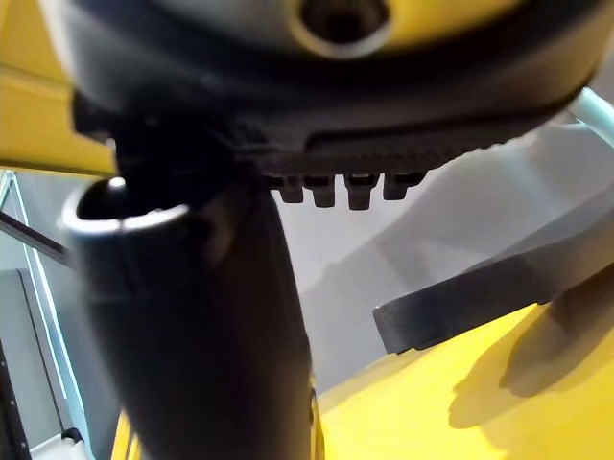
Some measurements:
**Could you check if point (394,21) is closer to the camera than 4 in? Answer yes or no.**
yes

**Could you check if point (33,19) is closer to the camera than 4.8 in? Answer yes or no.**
no

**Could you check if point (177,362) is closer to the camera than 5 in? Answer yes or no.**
yes

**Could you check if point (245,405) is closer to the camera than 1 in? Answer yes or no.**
no

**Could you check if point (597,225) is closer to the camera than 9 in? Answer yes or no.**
yes

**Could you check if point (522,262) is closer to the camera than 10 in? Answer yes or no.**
yes

